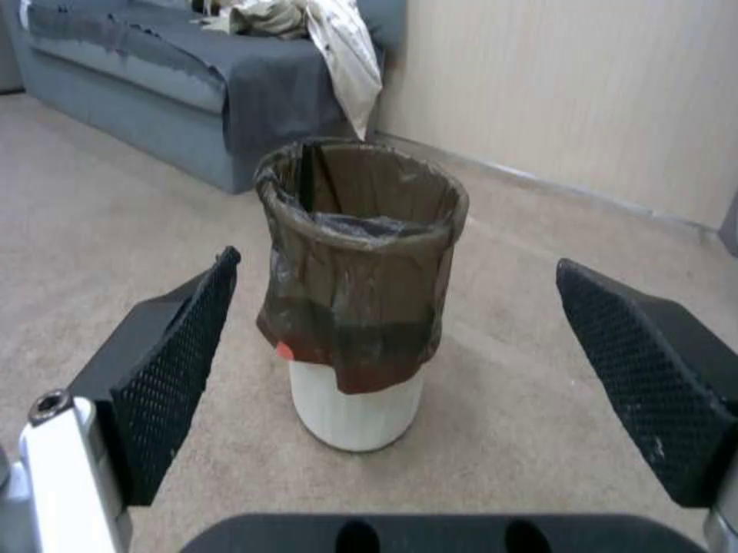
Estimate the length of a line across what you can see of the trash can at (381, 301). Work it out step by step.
True size: about 20.0 cm
Edge pixels: (269, 277), (442, 315)
Apparent size = sqrt((442 - 269)^2 + (315 - 277)^2) = 177 px
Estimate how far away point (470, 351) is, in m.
0.66
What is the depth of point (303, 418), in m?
0.50
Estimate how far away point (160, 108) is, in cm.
108.8
